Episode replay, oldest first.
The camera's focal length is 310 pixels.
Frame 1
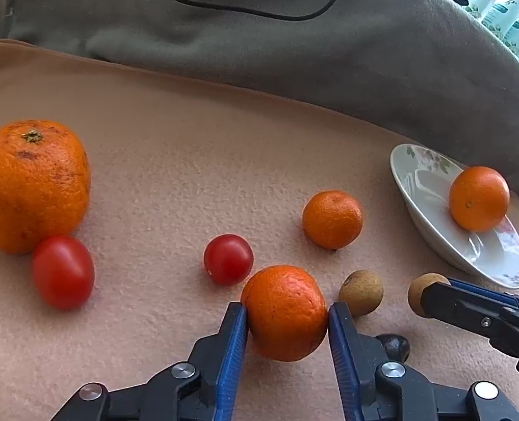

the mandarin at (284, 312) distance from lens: 11.0 centimetres
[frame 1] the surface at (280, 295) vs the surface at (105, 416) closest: The surface at (105, 416)
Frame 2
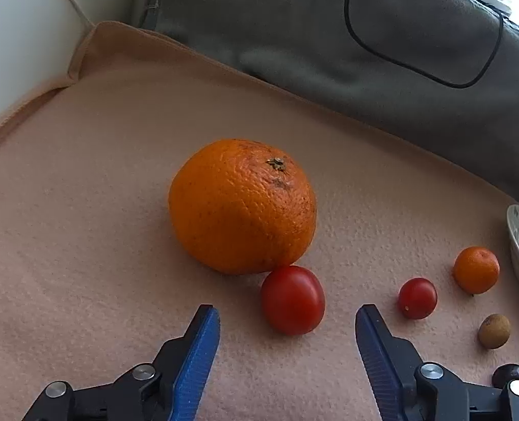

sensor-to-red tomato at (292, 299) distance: 13.2 centimetres
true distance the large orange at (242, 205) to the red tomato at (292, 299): 4.6 centimetres
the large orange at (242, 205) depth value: 12.7 centimetres
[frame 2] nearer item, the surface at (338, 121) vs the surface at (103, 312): The surface at (103, 312)
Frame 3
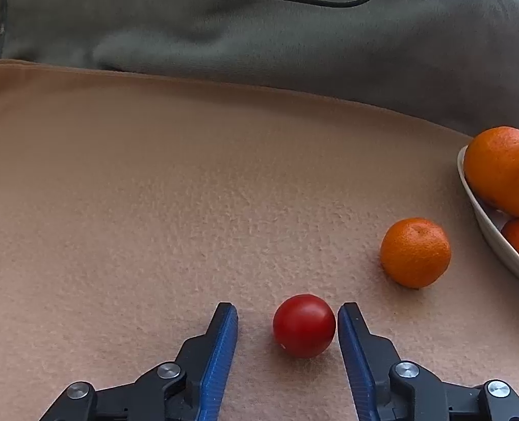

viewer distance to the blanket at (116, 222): 14.3 centimetres
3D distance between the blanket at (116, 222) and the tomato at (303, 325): 10.1 centimetres
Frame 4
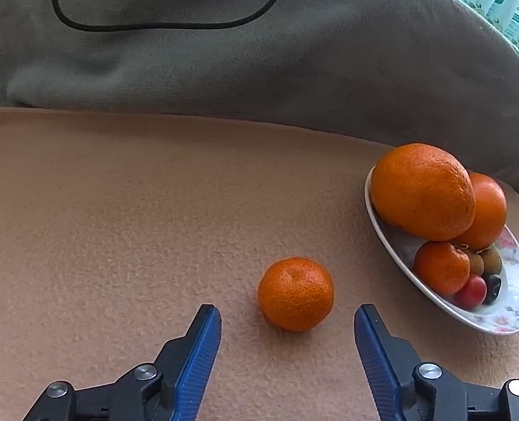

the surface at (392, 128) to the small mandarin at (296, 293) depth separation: 14.4 centimetres
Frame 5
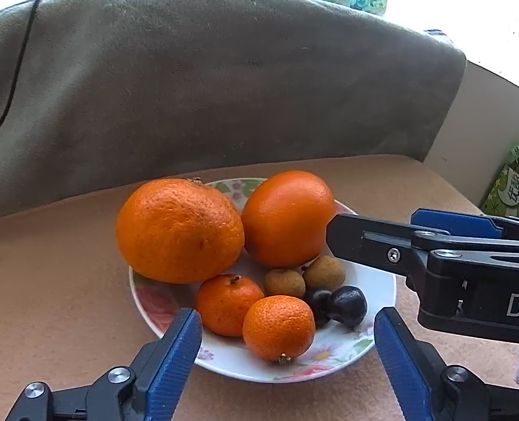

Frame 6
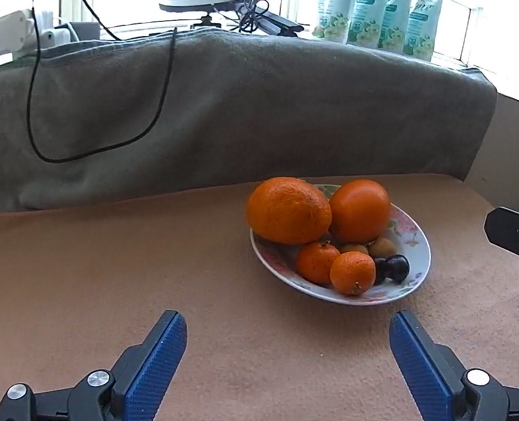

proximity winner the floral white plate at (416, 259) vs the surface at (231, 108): The floral white plate at (416, 259)
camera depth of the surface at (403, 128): 39.3 centimetres
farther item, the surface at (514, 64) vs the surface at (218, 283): The surface at (514, 64)
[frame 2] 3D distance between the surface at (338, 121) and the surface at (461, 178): 15.7 centimetres
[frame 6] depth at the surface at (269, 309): 25.4 centimetres
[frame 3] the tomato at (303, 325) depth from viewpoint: 10.7 centimetres
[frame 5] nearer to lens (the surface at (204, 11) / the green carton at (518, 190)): The surface at (204, 11)
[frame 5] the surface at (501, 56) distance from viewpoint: 128.6 centimetres
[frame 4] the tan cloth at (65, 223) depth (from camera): 15.7 centimetres
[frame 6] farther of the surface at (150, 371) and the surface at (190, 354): The surface at (190, 354)
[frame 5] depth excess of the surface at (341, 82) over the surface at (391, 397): 14.1 centimetres
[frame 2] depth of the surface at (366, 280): 17.6 centimetres
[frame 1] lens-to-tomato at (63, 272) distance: 11.2 centimetres
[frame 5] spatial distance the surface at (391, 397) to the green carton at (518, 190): 65.7 centimetres
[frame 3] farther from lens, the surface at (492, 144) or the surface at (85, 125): The surface at (85, 125)
